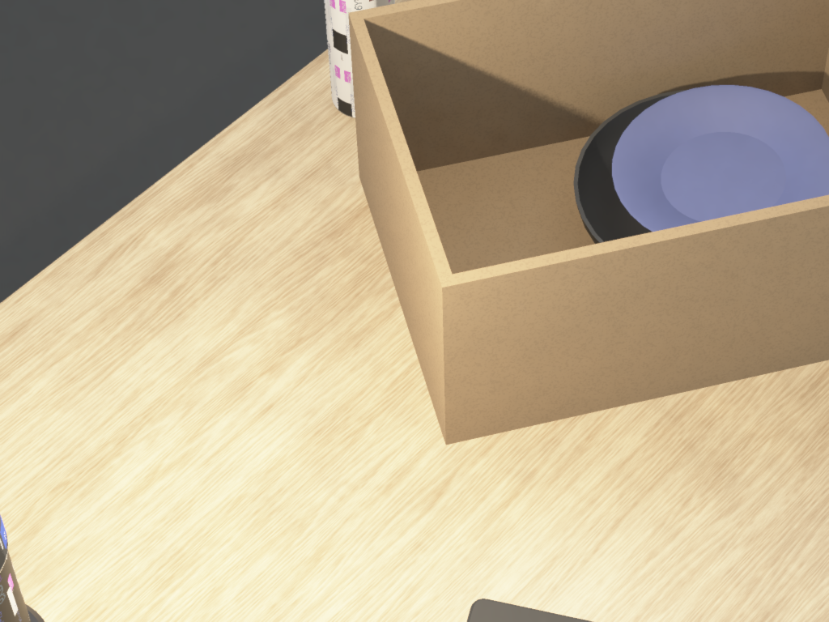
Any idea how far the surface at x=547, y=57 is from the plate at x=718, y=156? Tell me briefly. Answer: The distance is about 0.15 m.
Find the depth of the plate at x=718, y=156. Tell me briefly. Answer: Close to 1.56 m.
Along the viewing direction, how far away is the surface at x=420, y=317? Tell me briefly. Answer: Approximately 1.45 m.
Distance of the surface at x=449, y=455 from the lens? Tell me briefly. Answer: The surface at x=449, y=455 sits about 1.45 m away.
